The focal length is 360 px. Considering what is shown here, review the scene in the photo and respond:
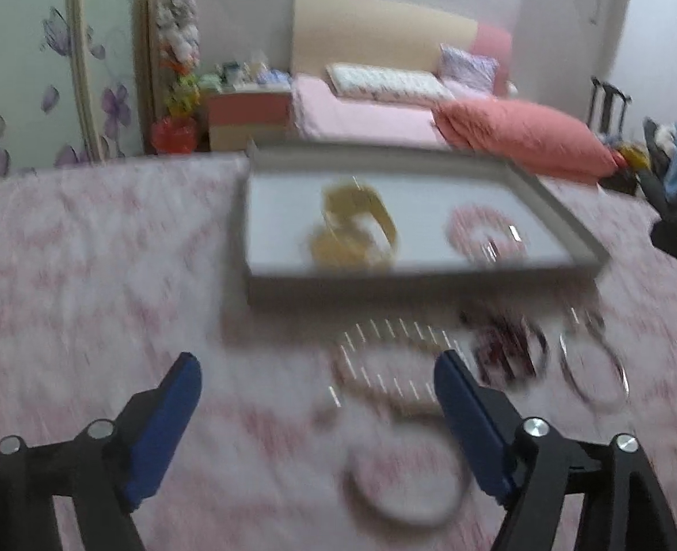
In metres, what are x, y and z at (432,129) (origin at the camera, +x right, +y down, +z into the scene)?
(0.426, -0.646, 1.446)

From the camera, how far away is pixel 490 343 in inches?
8.68

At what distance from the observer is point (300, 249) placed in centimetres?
26.9

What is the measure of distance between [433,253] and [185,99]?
6.289 feet

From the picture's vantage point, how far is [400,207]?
0.34 metres

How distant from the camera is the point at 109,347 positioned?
0.18m

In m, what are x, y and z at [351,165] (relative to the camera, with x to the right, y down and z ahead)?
(0.015, -0.118, 0.371)

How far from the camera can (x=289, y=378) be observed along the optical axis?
0.19 meters

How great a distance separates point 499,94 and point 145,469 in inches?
103.64

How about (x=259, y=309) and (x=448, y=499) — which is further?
(x=259, y=309)

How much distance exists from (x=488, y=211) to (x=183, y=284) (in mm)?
289

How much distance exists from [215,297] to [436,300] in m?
0.15

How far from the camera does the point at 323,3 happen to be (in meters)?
1.58

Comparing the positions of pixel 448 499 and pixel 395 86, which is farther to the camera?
pixel 395 86

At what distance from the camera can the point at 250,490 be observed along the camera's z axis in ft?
0.46

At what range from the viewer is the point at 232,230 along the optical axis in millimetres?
279

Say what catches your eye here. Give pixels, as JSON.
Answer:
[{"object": "pink bead bracelet", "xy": [487, 234]}, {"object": "pearl strand", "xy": [390, 352]}, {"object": "silver bangle", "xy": [594, 372]}, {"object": "yellow watch", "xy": [358, 228]}, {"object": "dark bead bracelet", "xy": [510, 352]}, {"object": "grey ring bangle", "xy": [404, 490]}]

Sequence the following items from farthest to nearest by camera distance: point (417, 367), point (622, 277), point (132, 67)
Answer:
point (132, 67) > point (622, 277) > point (417, 367)
